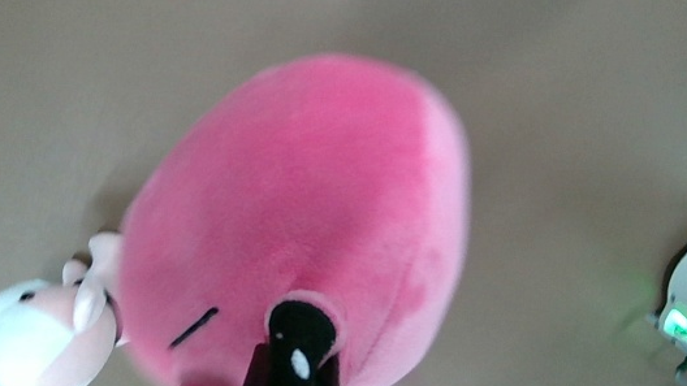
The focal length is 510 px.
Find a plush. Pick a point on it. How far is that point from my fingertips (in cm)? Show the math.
Where the fingertips would meet: pixel (296, 370), depth ≈ 16.4 cm
Plush: pixel (298, 225), depth ≈ 17.5 cm
Ahead = object depth - fingertip depth = 17.5 - 16.4 = 1.1 cm
Right of the fingertips ≈ 0.0 cm
Down from the fingertips ≈ -4.7 cm
Straight-line distance = sqrt(ahead^2 + right^2 + down^2) = sqrt(1.1^2 + 0.0^2 + (-4.7)^2) = 4.8 cm
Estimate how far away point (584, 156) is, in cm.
52.7
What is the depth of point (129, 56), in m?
0.468
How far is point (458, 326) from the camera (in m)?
0.620
